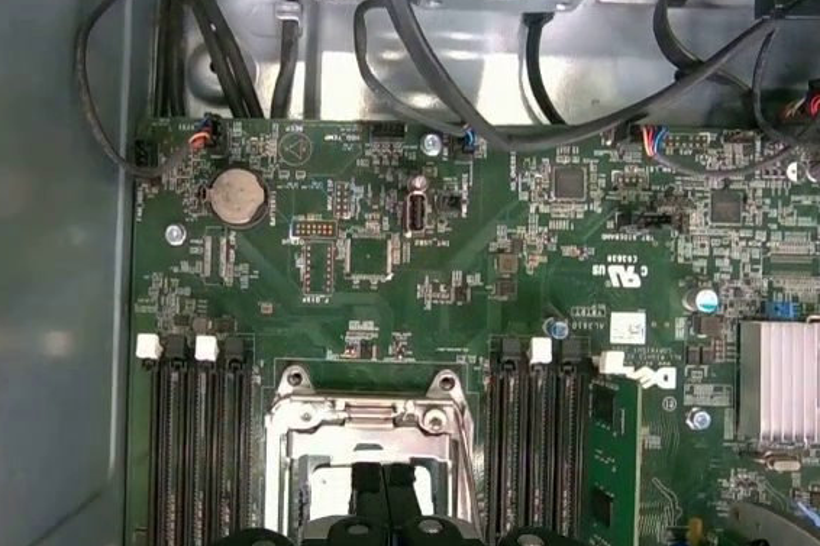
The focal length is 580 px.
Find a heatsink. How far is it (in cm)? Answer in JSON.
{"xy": [780, 357], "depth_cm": 19.6}
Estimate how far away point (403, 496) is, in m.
0.132
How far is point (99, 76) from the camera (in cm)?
19.1
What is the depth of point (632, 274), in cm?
21.1
